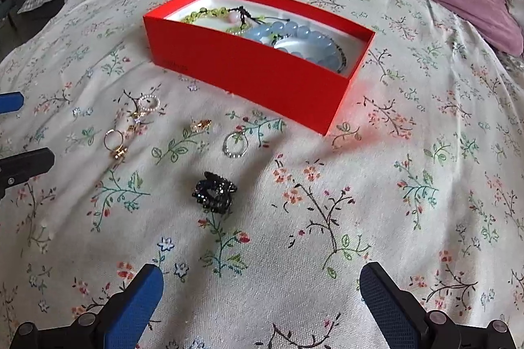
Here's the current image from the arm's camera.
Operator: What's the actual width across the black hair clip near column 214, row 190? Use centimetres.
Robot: ~2.4 cm.
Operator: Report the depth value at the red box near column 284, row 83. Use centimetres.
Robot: ~16.0 cm.
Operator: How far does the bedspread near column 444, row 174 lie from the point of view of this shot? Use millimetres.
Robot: ~174 mm.
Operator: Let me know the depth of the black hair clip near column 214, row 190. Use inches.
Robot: ~5.9 in.
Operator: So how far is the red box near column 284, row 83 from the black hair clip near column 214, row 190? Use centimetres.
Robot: ~8.6 cm.
